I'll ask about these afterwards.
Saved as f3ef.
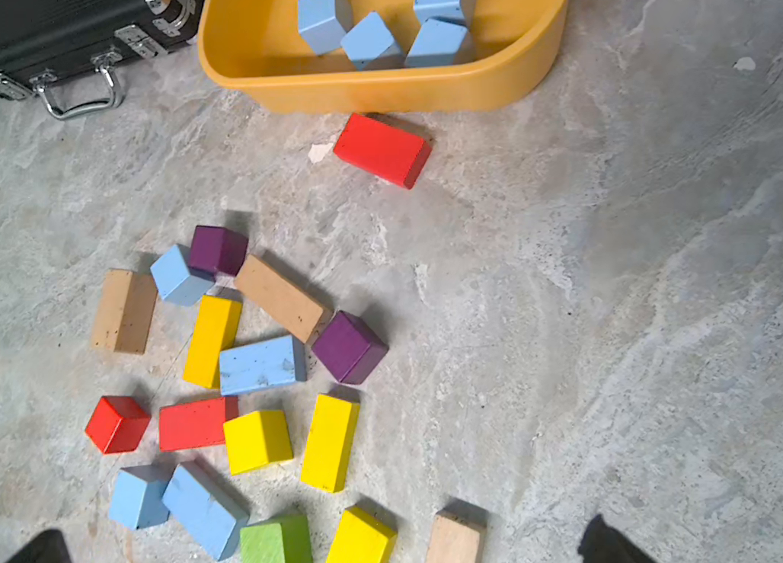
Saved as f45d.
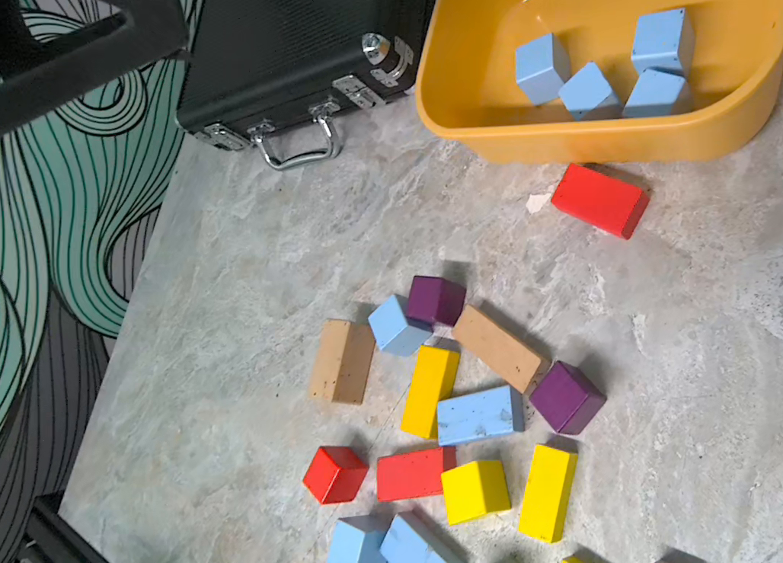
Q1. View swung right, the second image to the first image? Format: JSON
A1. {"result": "yes"}

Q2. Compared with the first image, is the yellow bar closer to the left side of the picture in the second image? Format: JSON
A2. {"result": "no"}

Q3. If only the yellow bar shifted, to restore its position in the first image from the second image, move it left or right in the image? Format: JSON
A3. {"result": "left"}

